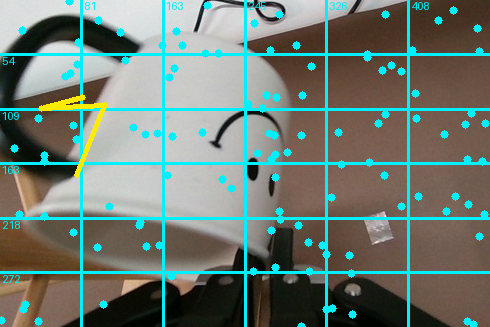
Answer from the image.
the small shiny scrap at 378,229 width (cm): 2.5
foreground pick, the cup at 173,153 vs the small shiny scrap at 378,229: cup
